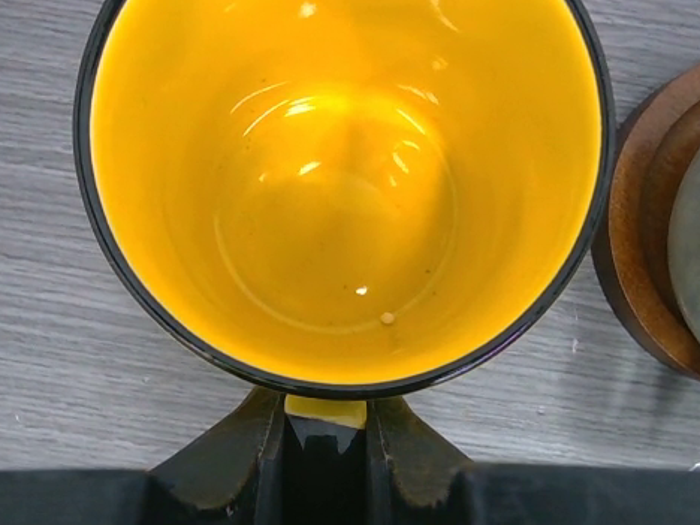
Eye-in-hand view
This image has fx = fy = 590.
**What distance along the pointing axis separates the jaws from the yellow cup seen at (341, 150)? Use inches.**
1.8 in.

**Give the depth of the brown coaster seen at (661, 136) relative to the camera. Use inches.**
7.0 in.

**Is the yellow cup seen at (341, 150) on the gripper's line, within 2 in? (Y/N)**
Y.

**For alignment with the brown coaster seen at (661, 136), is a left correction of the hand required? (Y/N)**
N.

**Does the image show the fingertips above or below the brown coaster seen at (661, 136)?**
Below.

